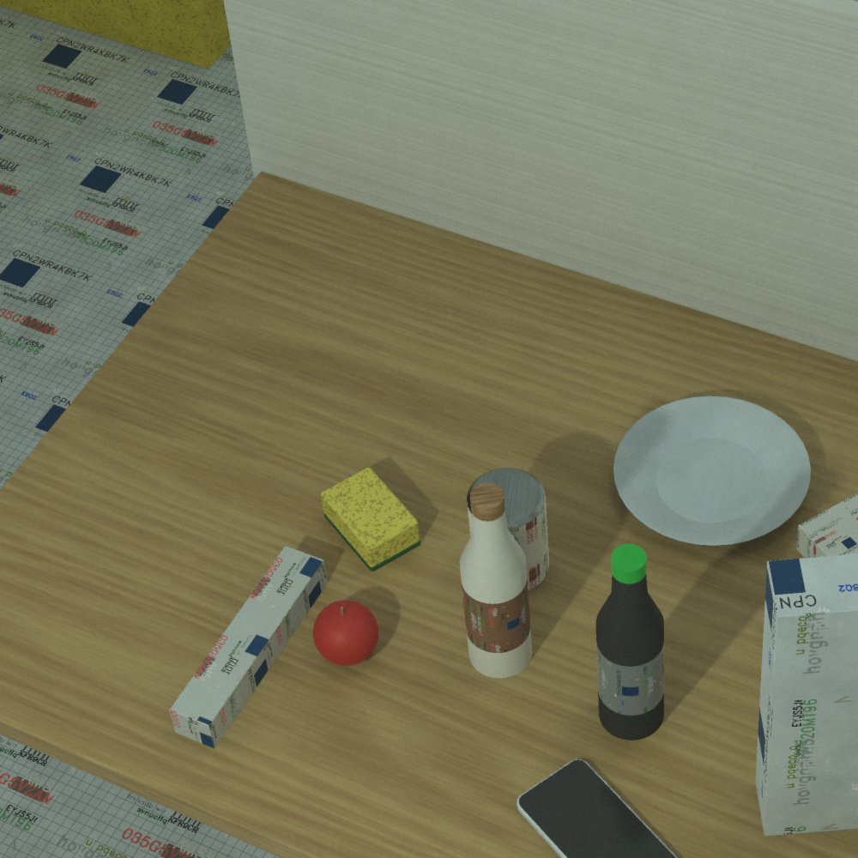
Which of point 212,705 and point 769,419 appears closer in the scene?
point 212,705

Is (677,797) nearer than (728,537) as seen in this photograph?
Yes

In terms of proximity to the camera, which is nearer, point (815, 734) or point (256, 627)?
point (815, 734)

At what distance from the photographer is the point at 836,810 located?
6.797 ft

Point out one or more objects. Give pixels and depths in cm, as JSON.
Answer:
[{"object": "box", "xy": [249, 647], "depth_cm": 222.9}, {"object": "plate", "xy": [712, 470], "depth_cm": 237.4}]

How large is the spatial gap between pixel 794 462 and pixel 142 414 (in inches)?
26.53

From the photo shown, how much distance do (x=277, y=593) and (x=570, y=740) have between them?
1.033ft

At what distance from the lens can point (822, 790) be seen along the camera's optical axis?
6.716ft

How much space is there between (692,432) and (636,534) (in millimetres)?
139

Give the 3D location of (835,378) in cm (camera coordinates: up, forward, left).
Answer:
(5.2, 244.9, -41.8)

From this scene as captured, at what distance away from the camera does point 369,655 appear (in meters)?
2.23

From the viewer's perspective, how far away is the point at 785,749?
199.7 cm

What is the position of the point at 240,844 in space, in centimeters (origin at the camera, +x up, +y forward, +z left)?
(-52.0, 298.3, 23.6)

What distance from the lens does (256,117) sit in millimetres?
2659

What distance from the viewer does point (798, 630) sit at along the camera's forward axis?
6.142 feet

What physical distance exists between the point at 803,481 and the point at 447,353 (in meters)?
0.41

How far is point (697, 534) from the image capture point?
230.8 cm

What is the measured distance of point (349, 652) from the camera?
2.22 m
